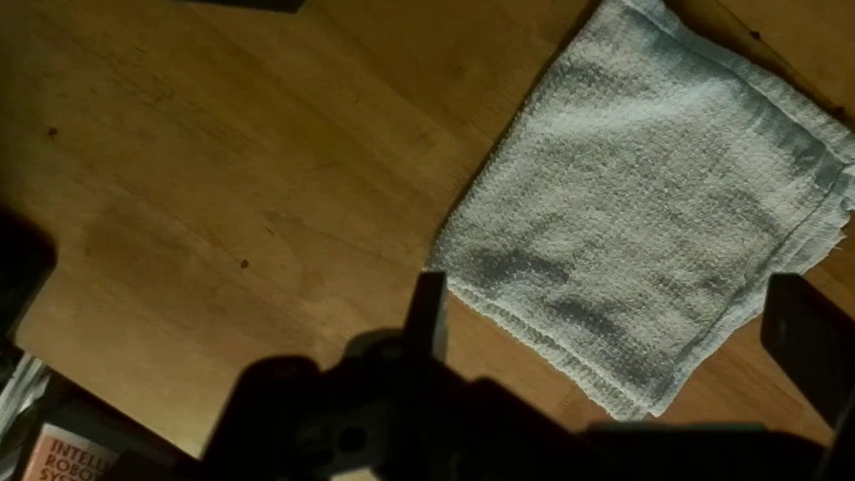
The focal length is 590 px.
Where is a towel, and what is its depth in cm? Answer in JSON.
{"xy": [647, 183], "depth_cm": 34.9}
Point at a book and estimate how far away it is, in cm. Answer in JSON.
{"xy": [66, 462], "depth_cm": 79.0}
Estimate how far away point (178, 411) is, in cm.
41.9
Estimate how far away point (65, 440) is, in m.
0.786
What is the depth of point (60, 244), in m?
0.386
